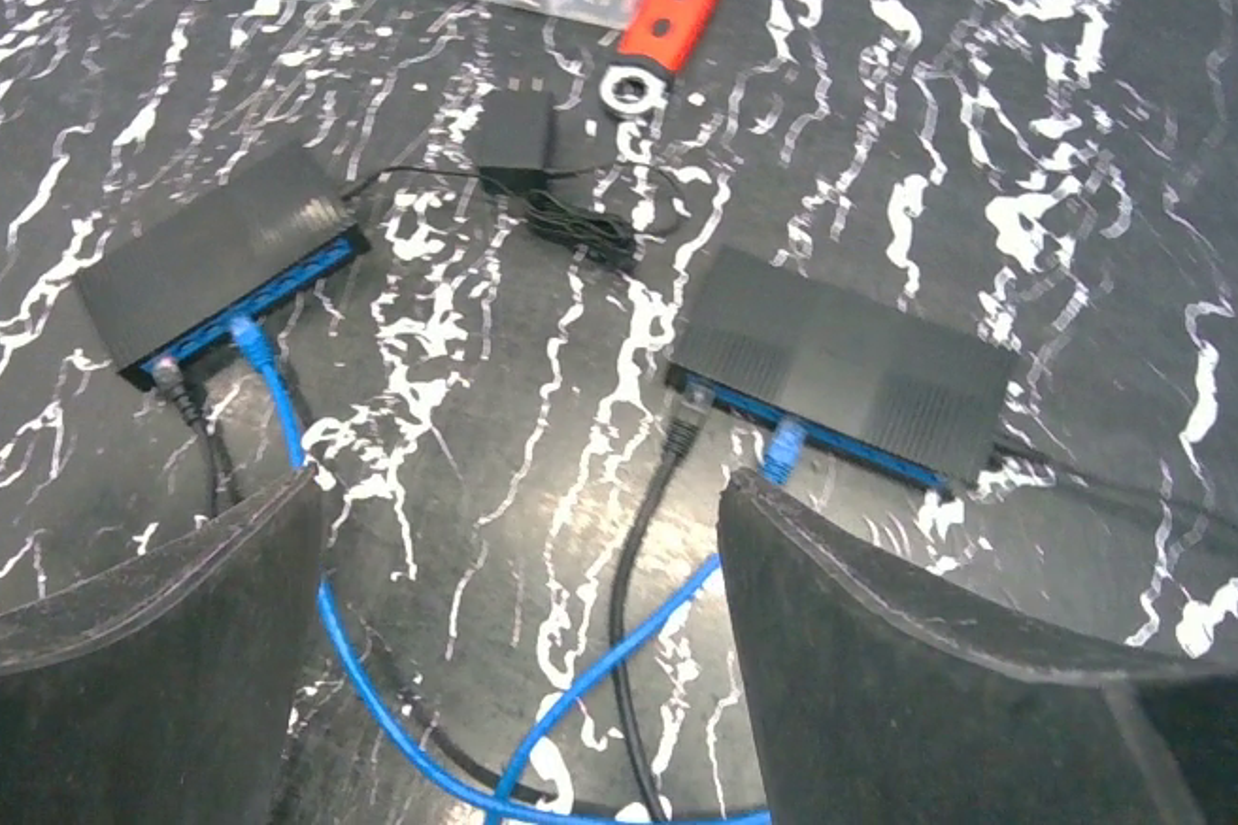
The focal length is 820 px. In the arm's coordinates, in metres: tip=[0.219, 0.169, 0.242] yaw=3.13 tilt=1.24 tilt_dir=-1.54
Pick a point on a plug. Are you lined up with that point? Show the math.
Plug: at (516, 112)
Where the gripper would land, going straight down: (589, 607)
Gap right in the image ~ -0.028 m
Gap up in the image ~ 0.249 m
Image right, in the arm's axes = (cos(yaw), sin(yaw)) = (cos(3.13), sin(3.13)) = (-1.000, 0.012)
Image up, in the arm's axes = (-sin(yaw), cos(yaw)) = (-0.012, -1.000)
Move = gap right * image right + gap up * image up = -0.028 * (-1.000, 0.012) + 0.249 * (-0.012, -1.000) = (0.025, -0.249) m
New position = tip + move = (0.219, 0.169) + (0.025, -0.249) = (0.244, -0.080) m
Length of the move = sqrt(0.025**2 + (-0.249)**2) = 0.250 m
Lined up (within 0.02 m)? 0.250 >= 0.02, so no
